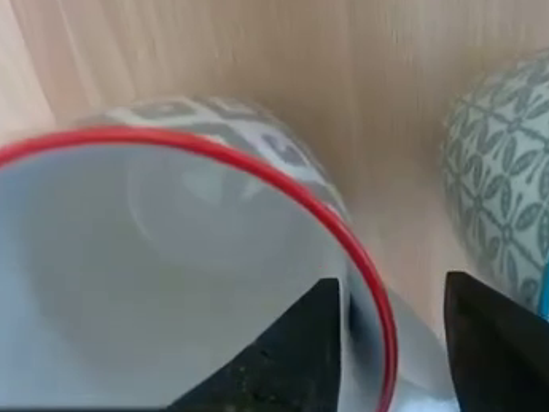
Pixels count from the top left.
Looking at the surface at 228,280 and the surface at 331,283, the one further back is the surface at 228,280.
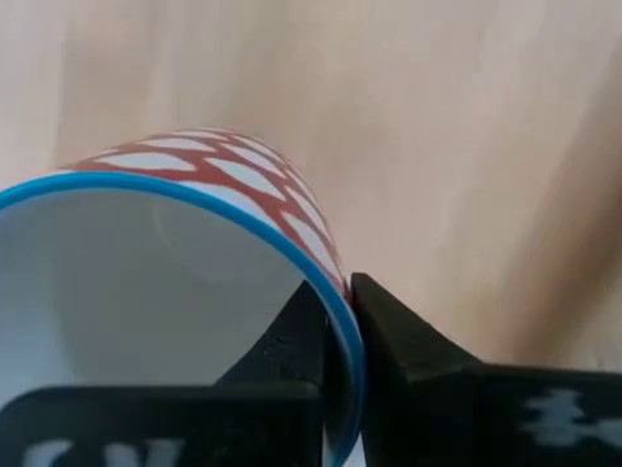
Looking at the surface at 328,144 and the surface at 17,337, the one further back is the surface at 328,144.
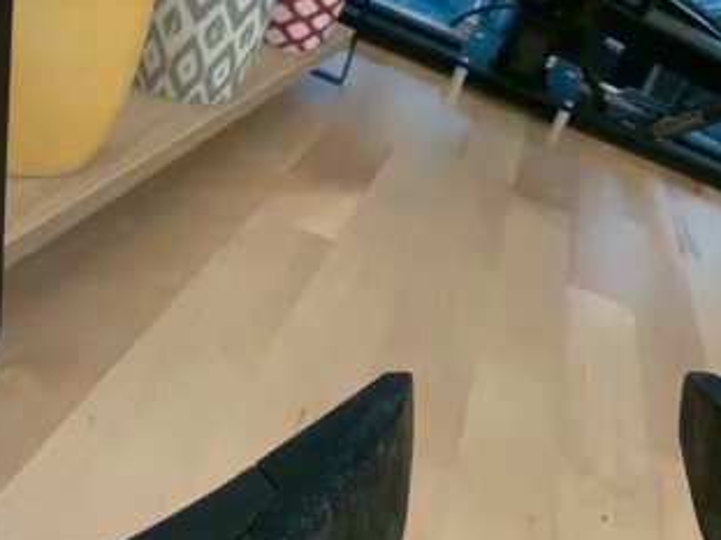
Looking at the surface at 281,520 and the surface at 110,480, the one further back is the surface at 110,480.
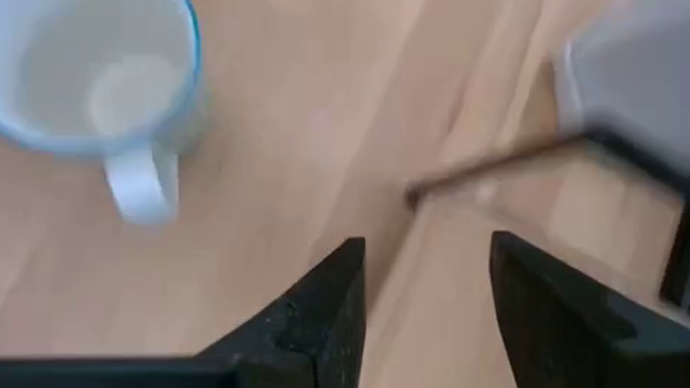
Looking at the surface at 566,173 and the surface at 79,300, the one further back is the surface at 566,173.
